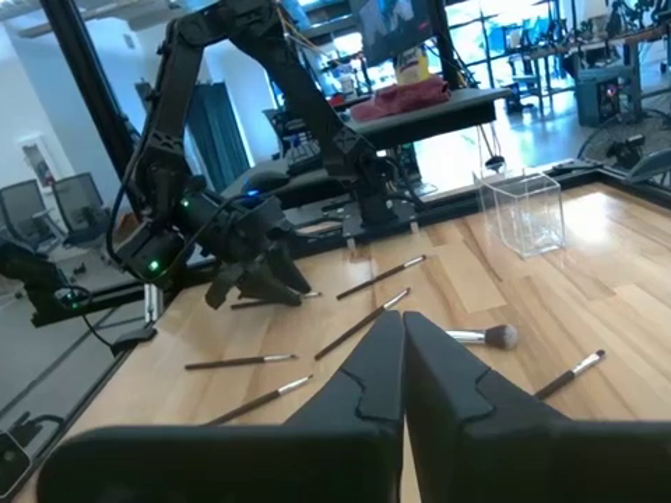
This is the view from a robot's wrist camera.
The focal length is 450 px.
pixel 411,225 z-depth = 74.3 centimetres
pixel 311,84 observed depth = 65.2 centimetres
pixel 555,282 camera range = 47.3 centimetres
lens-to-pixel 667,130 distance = 265.0 centimetres
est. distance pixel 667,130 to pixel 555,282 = 292.2 centimetres
